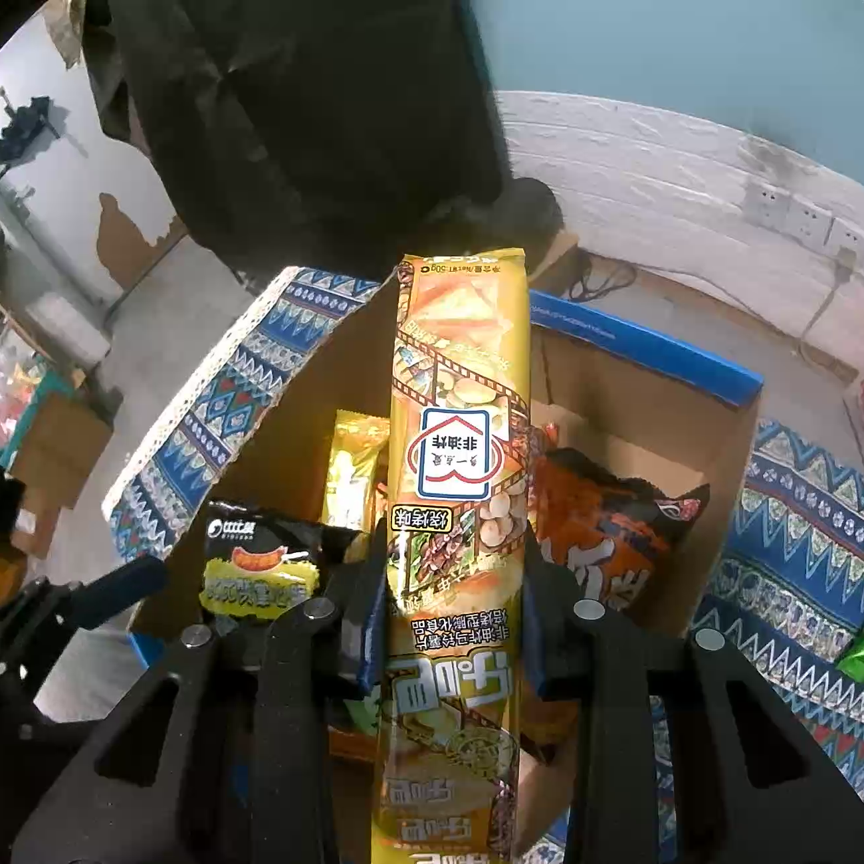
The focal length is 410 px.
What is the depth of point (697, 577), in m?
0.13
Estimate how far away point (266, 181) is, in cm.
45.5
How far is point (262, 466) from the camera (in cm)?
22.5
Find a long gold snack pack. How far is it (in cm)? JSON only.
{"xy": [446, 763], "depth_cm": 7.8}
